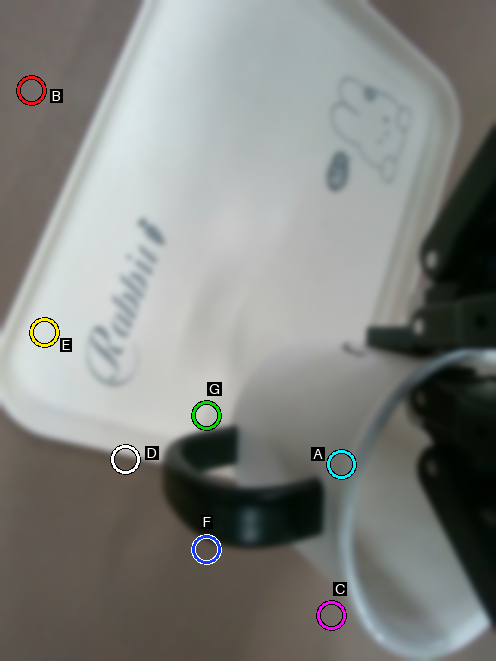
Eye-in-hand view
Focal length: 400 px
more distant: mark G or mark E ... Mark G.
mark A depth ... 10.0 cm.
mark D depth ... 21.0 cm.
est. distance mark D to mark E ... 7.7 cm.
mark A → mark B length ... 21.3 cm.
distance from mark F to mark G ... 8.1 cm.
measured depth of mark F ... 23.1 cm.
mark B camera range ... 18.8 cm.
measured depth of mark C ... 27.0 cm.
